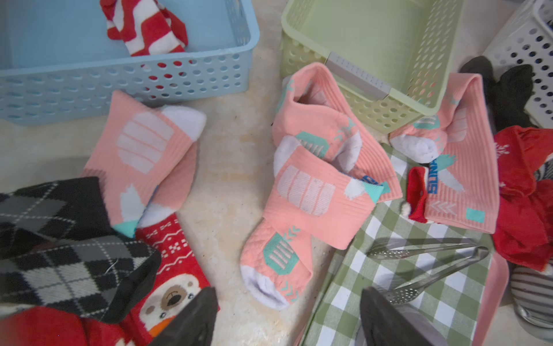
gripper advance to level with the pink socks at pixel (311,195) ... 4.7 in
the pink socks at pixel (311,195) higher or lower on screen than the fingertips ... higher
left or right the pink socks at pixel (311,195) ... right
